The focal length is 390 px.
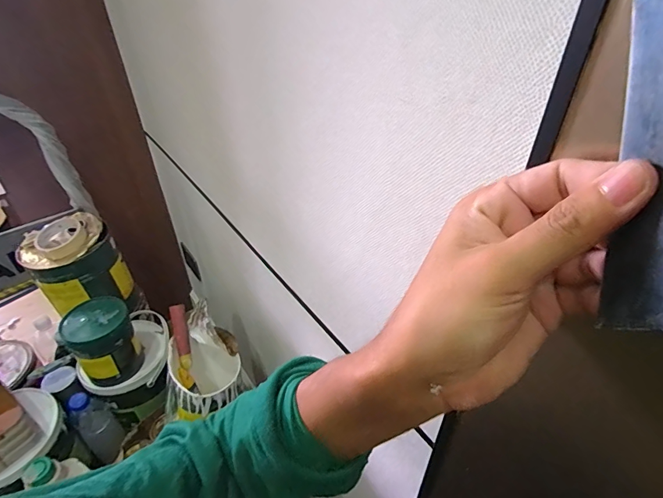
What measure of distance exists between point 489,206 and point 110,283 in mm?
818

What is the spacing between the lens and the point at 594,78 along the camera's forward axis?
162mm

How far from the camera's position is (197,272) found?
3.550 feet

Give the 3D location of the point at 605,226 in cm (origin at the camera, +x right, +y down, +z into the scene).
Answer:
(10.2, -0.8, 14.6)

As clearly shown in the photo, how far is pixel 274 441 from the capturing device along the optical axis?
0.864 ft

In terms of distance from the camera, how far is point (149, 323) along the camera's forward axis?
848 millimetres

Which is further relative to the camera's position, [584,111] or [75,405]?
[75,405]

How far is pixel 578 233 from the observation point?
0.487 feet

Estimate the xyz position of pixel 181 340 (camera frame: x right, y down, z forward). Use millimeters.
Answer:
(-269, 164, 701)

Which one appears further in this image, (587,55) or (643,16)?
(587,55)

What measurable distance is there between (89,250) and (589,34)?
0.806 meters

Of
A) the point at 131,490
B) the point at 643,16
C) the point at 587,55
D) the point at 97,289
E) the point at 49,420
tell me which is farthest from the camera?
the point at 97,289

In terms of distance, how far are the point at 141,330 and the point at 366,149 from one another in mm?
640

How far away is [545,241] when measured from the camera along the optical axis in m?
0.153

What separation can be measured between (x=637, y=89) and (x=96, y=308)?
30.80 inches

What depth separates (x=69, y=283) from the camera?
0.741 m

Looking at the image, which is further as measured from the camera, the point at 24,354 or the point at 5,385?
the point at 24,354

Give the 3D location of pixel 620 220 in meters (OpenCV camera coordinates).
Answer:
(0.106, -0.011, 0.143)

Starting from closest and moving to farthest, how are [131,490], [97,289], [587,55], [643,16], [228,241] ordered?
[643,16]
[587,55]
[131,490]
[97,289]
[228,241]

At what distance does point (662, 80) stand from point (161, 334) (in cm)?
85.9

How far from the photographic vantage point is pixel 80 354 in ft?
2.171

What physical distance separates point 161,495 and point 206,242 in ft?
2.748

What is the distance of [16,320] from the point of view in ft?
4.107
